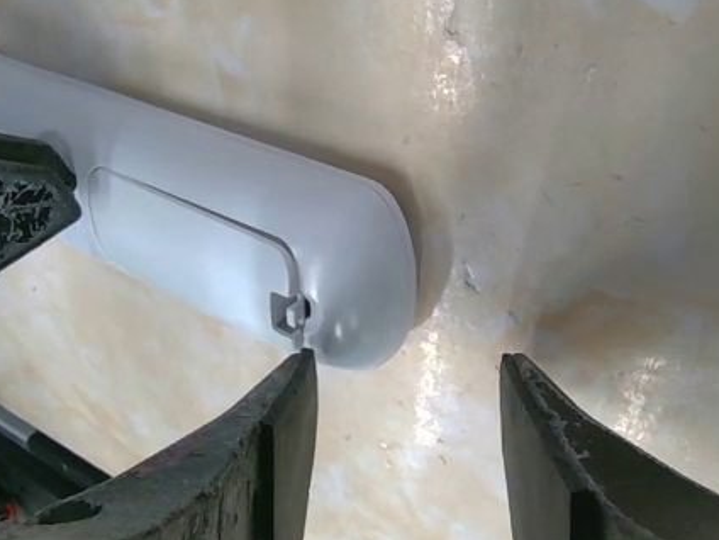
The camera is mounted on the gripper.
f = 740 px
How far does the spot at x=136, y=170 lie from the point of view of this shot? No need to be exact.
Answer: 6 inches.
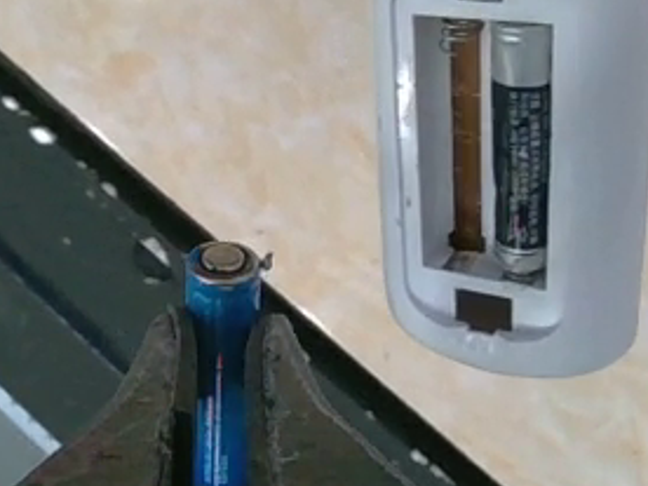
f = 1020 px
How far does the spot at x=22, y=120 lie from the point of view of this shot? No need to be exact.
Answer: 15 inches.
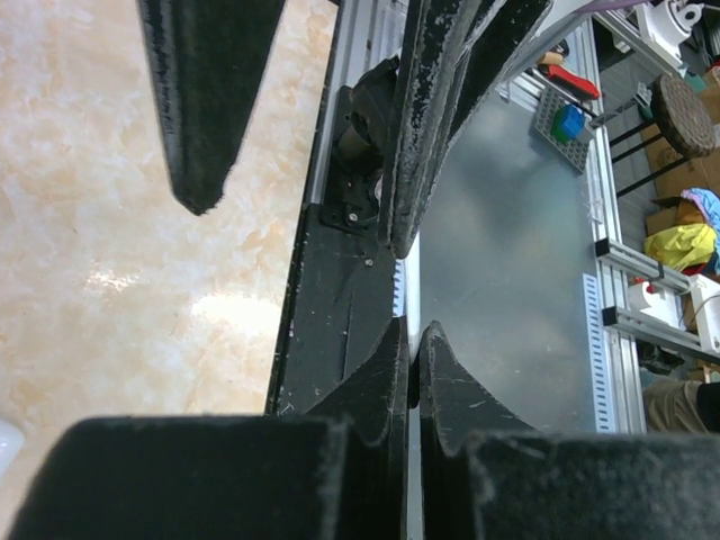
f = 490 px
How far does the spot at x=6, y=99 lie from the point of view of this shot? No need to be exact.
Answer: 17 inches.
